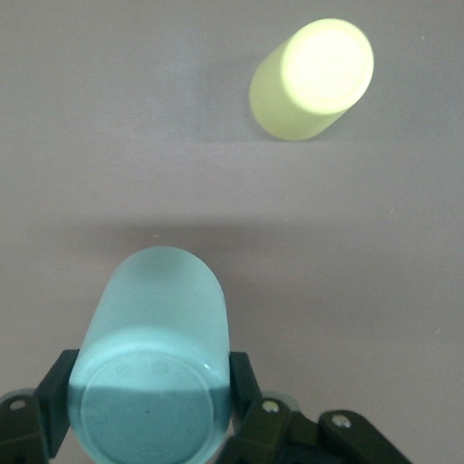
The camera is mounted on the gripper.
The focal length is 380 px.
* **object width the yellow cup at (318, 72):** 5.7 cm
